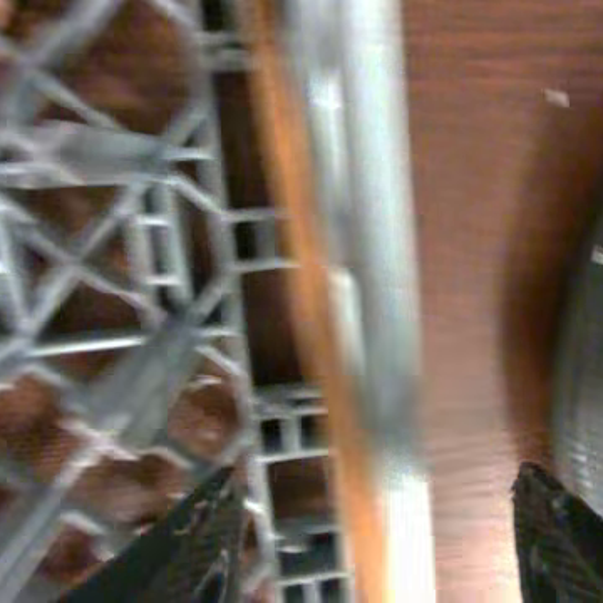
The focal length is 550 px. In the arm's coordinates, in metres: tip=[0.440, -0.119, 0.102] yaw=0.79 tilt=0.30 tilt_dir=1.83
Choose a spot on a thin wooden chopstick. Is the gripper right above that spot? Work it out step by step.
Thin wooden chopstick: at (295, 252)
Going straight down, the gripper lands at: (371, 473)
Gap right in the image ≈ -0.013 m
Gap up in the image ≈ 0.033 m
Image right, in the arm's axes = (cos(yaw), sin(yaw)) = (cos(0.79), sin(0.79)) = (0.704, 0.710)
Image up, in the arm's axes = (-sin(yaw), cos(yaw)) = (-0.710, 0.704)
Move = gap right * image right + gap up * image up = -0.013 * (0.704, 0.710) + 0.033 * (-0.710, 0.704) = (-0.033, 0.014) m
Target = tip + move = (0.440, -0.119) + (-0.033, 0.014) = (0.407, -0.105) m
Length of the move = sqrt((-0.033)^2 + 0.014^2) = 0.036 m
Lined up (within 0.02 m)? 0.036 >= 0.02, so no
